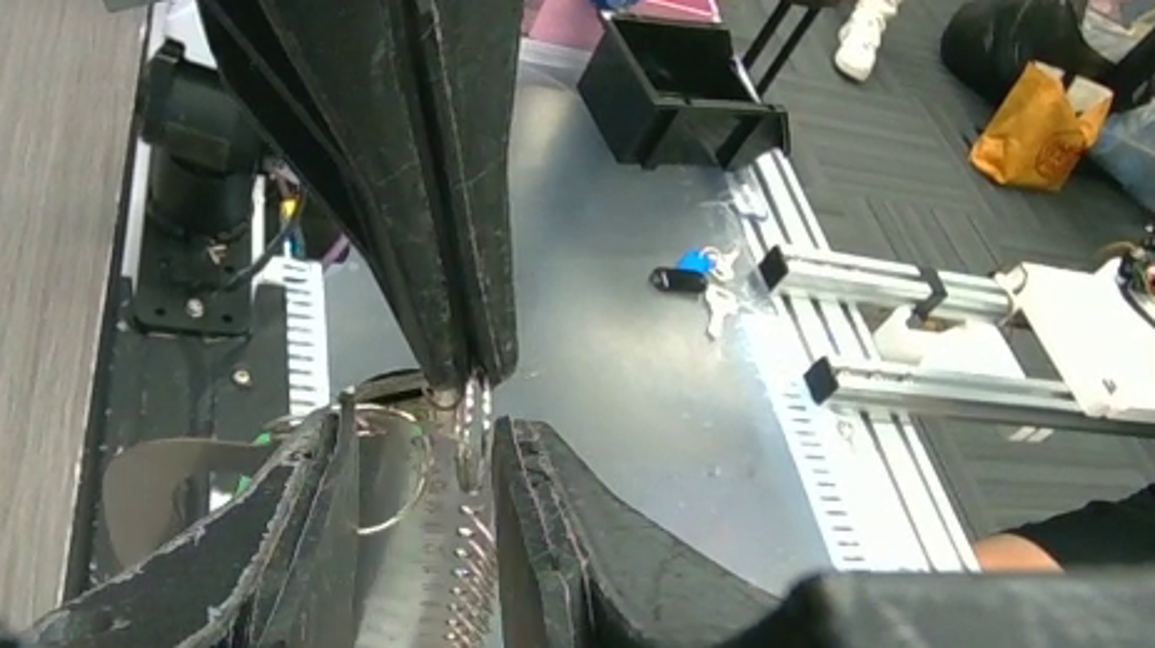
distance camera the yellow bag at pixel (1051, 115)
Give it in m. Round it. Number only.
2.7

Would a 0.1 m slot accommodate the yellow bag at pixel (1051, 115) widthwise? (yes/no)
no

